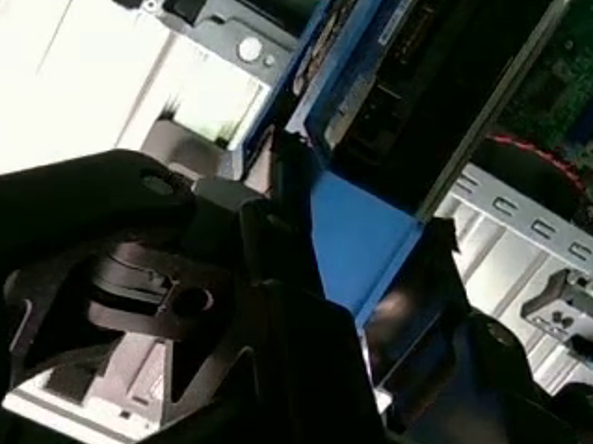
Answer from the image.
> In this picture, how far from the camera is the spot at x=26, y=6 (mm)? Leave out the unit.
448
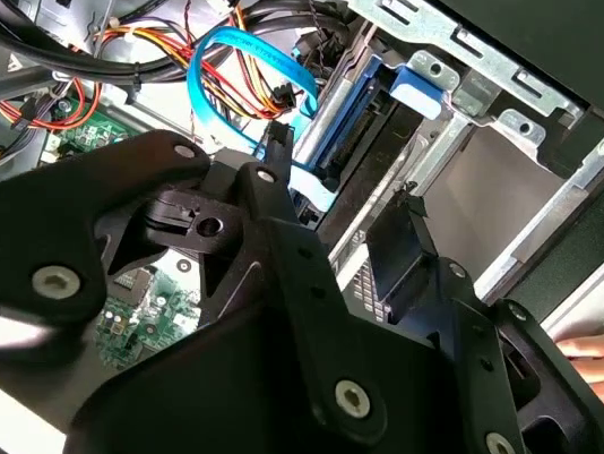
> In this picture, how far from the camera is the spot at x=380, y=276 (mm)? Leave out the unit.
138
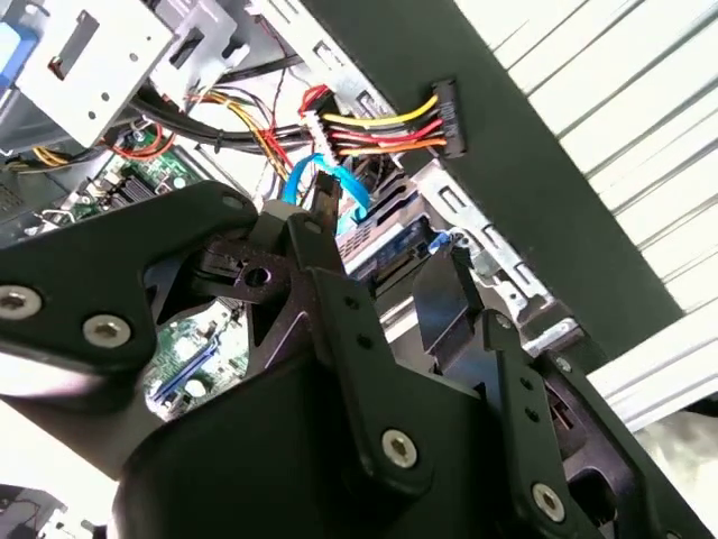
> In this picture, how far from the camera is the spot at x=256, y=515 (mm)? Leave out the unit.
54
